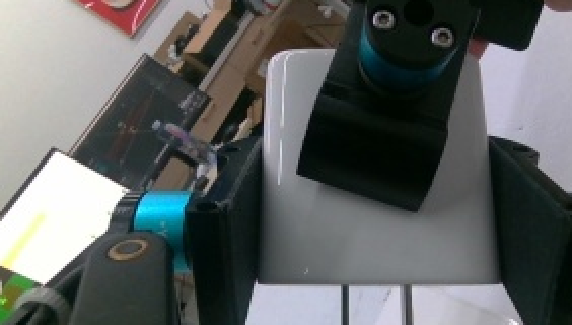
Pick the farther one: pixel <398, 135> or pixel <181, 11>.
Pixel <181, 11>.
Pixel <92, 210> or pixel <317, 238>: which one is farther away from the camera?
Pixel <92, 210>.
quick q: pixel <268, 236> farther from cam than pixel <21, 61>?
No.
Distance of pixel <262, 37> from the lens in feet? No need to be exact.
9 feet.
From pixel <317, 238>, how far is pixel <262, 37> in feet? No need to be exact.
9 feet.
